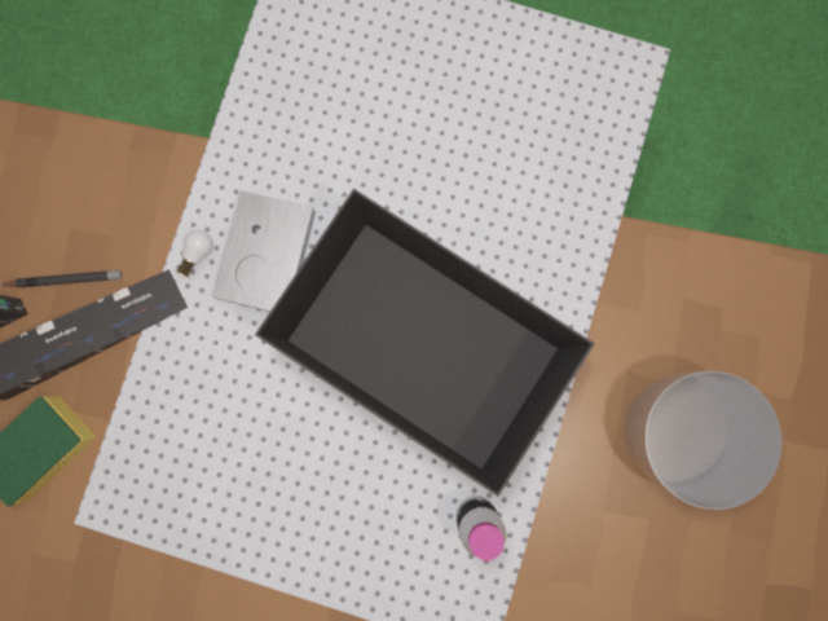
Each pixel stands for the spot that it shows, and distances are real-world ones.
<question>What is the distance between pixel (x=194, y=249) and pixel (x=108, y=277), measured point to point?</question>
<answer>Approximately 10.1 cm.</answer>
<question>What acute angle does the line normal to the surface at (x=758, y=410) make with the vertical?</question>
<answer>Approximately 88 degrees.</answer>
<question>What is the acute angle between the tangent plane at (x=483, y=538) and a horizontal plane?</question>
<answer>Approximately 0 degrees.</answer>
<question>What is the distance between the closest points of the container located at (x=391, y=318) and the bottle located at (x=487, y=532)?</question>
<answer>Approximately 2.4 cm.</answer>
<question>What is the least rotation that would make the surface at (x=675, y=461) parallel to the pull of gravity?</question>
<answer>Approximately 90 degrees.</answer>
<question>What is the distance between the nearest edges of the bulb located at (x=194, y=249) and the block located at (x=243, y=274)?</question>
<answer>Approximately 1.5 cm.</answer>
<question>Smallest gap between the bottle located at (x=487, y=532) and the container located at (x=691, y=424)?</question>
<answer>Approximately 14.0 cm.</answer>
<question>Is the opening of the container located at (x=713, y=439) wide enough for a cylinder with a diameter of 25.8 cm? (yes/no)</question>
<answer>No.</answer>
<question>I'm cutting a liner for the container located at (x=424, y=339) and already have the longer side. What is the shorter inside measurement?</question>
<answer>Approximately 14.6 cm.</answer>
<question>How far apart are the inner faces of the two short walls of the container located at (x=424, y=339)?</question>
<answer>Approximately 23.8 cm.</answer>
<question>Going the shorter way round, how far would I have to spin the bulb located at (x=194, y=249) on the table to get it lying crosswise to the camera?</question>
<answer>Approximately 63 degrees.</answer>
